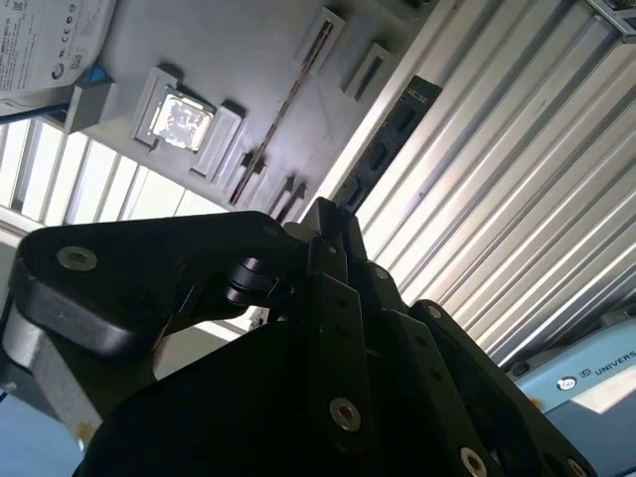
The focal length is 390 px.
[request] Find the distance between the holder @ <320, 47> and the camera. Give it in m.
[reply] About 0.238 meters.
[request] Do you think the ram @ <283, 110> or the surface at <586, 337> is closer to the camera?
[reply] Going with the ram @ <283, 110>.
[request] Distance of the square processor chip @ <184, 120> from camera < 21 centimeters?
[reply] no
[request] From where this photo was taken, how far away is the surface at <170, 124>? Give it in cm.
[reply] Roughly 26.8 centimeters.
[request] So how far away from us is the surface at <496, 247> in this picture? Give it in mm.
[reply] Depth: 329 millimeters.
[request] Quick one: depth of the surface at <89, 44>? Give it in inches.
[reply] Somewhere near 9.2 inches.
